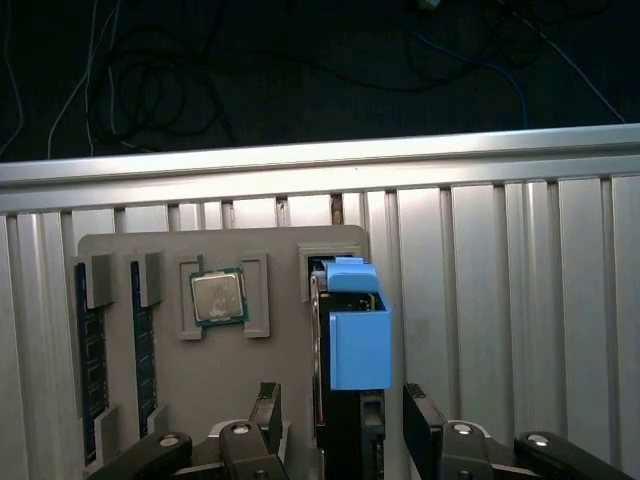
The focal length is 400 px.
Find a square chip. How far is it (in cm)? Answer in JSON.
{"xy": [216, 290], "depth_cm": 27.0}
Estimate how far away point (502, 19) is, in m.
1.098
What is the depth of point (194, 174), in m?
0.289
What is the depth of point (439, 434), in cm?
10.7
